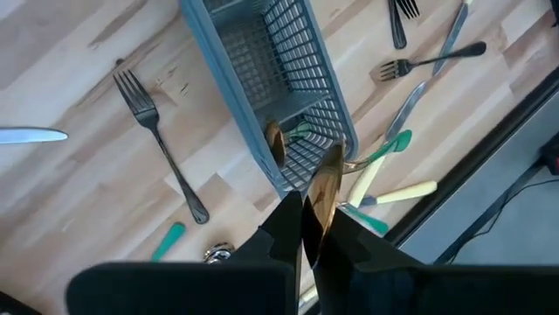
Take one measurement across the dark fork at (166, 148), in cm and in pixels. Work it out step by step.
Real span ≈ 20.6 cm
Edge pixels: (122, 72), (208, 220)
Apparent span = √((208 − 122)² + (220 − 72)²) = 171 px
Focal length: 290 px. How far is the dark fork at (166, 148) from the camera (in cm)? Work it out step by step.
Depth = focal length × real span / apparent span = 290 × 20.6 / 171 = 34.9 cm
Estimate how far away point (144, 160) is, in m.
0.345
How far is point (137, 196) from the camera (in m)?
0.351
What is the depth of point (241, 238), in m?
0.399
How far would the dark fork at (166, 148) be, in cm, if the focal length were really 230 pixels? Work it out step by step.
Depth = focal length × real span / apparent span = 230 × 20.6 / 171 = 27.7 cm
